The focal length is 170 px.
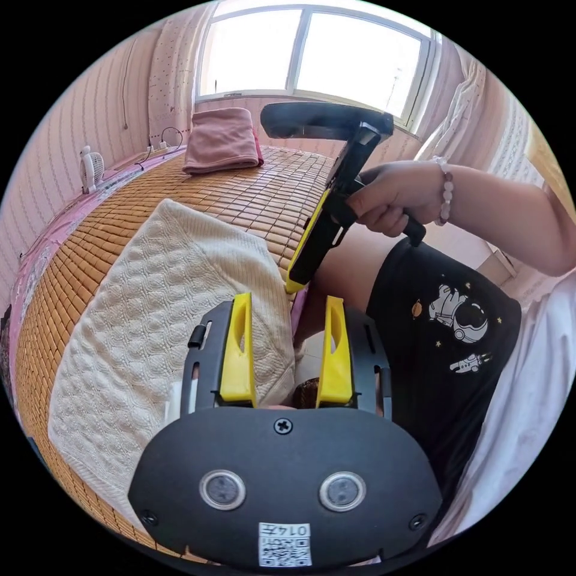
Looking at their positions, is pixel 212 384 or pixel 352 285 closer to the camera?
pixel 212 384

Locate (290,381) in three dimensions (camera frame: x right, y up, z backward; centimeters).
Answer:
(0.1, -9.5, -17.0)

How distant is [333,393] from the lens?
0.203 ft

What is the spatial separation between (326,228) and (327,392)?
0.422ft

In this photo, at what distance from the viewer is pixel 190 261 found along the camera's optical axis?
18.4cm

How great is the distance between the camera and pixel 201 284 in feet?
0.618

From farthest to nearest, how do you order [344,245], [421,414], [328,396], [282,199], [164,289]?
[282,199] > [344,245] > [164,289] > [421,414] > [328,396]

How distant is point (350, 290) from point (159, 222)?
10.25 inches

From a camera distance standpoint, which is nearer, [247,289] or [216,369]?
[216,369]

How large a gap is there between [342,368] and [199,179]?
555 millimetres

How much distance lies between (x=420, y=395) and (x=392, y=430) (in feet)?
0.407

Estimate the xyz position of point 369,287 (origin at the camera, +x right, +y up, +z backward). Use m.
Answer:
(0.092, 0.008, -0.182)

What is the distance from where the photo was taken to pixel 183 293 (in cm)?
17.7

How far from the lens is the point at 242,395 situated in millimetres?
60

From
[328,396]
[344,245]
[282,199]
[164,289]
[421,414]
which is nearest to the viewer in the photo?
[328,396]

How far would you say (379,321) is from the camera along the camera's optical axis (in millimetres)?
166

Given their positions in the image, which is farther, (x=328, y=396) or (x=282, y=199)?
(x=282, y=199)

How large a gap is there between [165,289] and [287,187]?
0.368m

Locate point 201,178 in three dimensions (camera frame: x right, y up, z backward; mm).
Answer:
(-255, 337, -386)

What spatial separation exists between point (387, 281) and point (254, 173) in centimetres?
47.3

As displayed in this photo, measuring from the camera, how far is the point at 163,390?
0.396 feet

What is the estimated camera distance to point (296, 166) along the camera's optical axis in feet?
1.623

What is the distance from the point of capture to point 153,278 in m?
0.160
